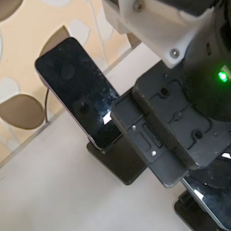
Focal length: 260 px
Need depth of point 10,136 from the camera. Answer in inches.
21.0 inches.
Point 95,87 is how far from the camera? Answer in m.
0.371 meters.
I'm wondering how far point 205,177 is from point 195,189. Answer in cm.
1.5 centimeters.
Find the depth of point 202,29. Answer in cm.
13.3 centimeters.
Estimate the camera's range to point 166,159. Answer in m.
0.173 meters.
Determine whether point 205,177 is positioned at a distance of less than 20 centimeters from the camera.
No.
